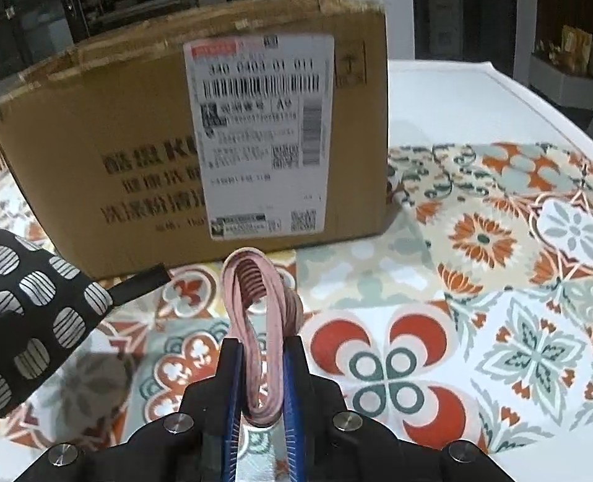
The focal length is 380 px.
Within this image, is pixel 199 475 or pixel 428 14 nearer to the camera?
pixel 199 475

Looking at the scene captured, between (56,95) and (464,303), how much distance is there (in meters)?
0.26

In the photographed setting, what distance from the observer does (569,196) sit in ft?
0.92

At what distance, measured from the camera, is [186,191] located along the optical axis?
0.706ft

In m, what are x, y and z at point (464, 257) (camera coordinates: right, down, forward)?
(0.114, 0.011, 0.241)

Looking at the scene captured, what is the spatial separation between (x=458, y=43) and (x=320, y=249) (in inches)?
137.53

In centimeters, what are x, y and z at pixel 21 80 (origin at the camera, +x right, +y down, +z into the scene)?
(-18.9, -11.5, 19.9)

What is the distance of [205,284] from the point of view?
24.4 centimetres

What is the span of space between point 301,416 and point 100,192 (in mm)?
187

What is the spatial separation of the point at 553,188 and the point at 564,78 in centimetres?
203.2

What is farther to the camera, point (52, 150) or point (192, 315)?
point (192, 315)

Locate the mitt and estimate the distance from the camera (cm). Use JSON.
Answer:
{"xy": [31, 317], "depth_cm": 13.2}

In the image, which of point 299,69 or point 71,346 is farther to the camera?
point 299,69

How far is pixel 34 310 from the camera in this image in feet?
0.44

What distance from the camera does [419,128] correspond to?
383 millimetres

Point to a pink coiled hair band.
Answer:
(257, 311)

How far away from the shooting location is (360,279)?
23.7cm

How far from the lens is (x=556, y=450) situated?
0.446 ft

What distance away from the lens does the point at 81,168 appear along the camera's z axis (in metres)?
0.19
